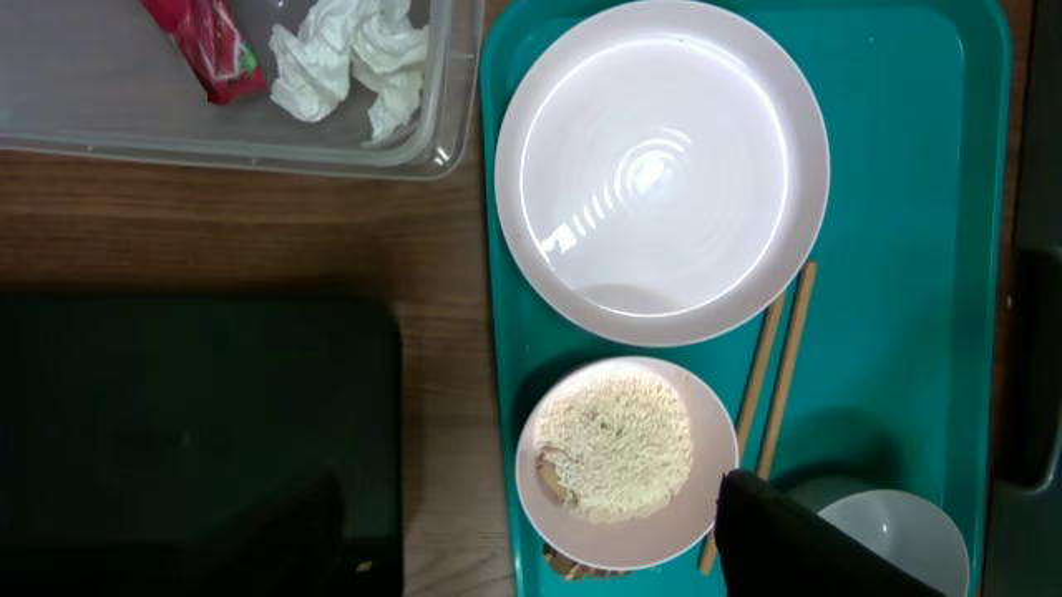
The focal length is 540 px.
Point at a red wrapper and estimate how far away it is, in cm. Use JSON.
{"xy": [216, 50], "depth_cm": 25.9}
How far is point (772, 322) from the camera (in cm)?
32.3
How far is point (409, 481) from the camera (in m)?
0.328
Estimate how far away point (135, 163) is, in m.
0.292
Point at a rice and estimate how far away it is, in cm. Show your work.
Location: (614, 440)
Edges: (592, 377), (643, 516)
Size in the image = sqrt((643 - 592)^2 + (516 - 377)^2) = 148 px
Real size: about 9.0 cm
Distance from the camera = focal length * real size / size in the image = 540 * 9.0 / 148 = 32.8 cm
